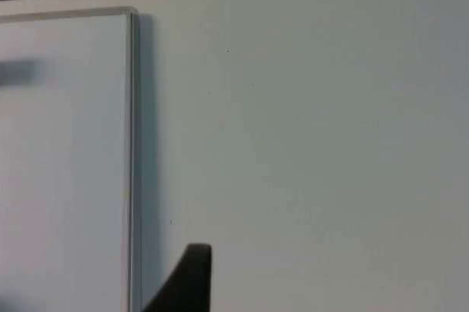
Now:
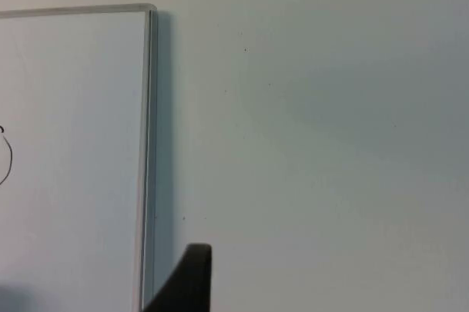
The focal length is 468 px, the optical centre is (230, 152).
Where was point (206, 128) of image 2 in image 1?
[191, 131]
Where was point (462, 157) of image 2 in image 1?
[444, 153]
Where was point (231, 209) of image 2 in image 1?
[218, 211]
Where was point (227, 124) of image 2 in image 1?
[212, 126]
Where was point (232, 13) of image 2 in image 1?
[214, 14]
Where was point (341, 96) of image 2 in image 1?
[324, 95]
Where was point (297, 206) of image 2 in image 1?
[284, 206]
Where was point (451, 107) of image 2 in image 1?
[433, 103]
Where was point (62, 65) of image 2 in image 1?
[44, 71]
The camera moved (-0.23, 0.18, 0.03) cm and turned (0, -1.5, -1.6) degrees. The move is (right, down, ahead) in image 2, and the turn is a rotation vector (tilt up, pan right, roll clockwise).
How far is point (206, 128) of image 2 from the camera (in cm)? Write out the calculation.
Match in image 1: (191, 131)
Lens distortion: small
With the camera's turn undone = (191, 131) rotated by (0, 1.5, 1.6) degrees = (204, 130)
Disparity in x = 204 − 206 = -2 px, too small to triangulate
Depth ≈ 51.3 cm
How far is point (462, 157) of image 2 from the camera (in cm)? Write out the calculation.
Match in image 1: (444, 153)
Lens distortion: small
With the camera's turn undone = (444, 153) rotated by (0, 1.5, 1.6) degrees = (459, 159)
Disparity in x = 459 − 462 = -3 px, too small to triangulate
Depth ≈ 48.2 cm
